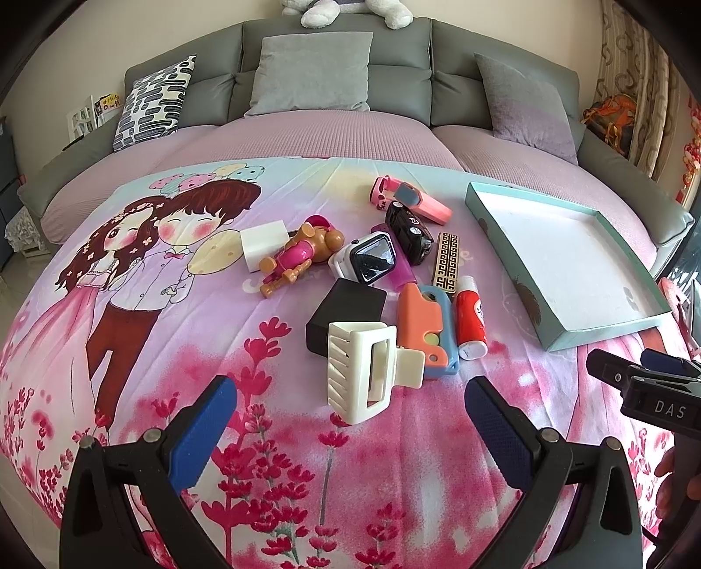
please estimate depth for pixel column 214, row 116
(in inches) Close to 31.6 inches.
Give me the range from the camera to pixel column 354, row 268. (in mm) Looks like 192 millimetres.
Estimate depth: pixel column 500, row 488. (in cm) It's about 11.2 centimetres away.
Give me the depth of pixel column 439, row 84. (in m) Close to 0.731 metres.
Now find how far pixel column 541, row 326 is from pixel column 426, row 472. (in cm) Straight line: 14.9 centimetres.
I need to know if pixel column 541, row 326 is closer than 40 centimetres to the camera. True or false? true
